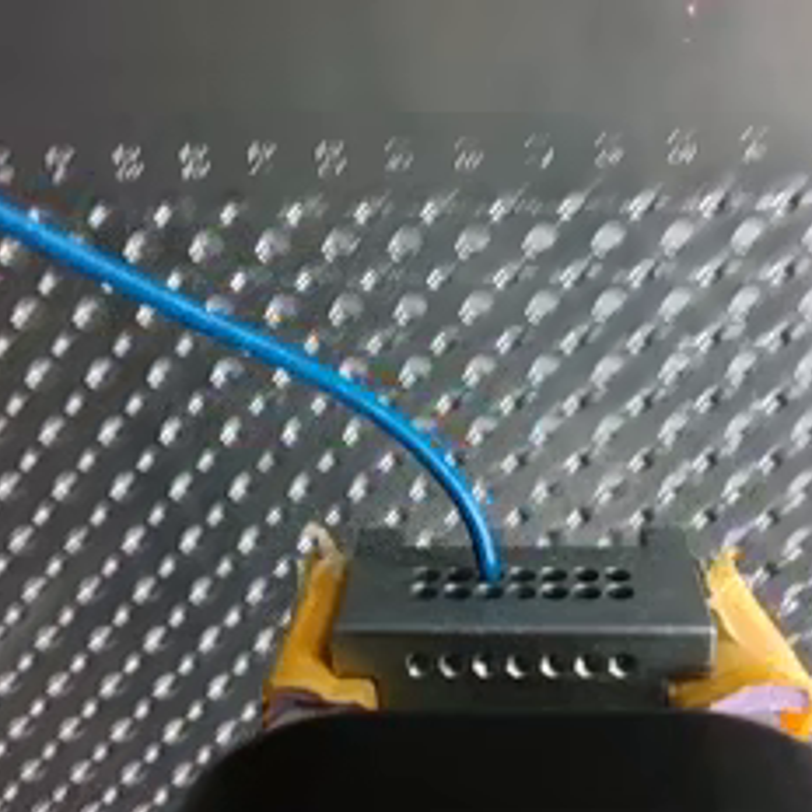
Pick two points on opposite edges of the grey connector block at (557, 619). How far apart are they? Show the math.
True size ≈ 4.3 cm
Edges: (334, 619), (708, 619)
Size in pixels = 708 - 334 = 374 px
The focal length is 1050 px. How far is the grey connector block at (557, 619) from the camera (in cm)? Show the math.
Depth = focal length · true size / size in pixels = 1050 · 4.3 / 374 = 12.1 cm
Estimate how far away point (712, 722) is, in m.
0.090
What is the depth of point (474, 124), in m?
0.295
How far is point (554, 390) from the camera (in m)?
0.324
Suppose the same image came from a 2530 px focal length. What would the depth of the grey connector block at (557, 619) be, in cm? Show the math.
Depth = focal length · true size / size in pixels = 2530 · 4.3 / 374 = 29.1 cm
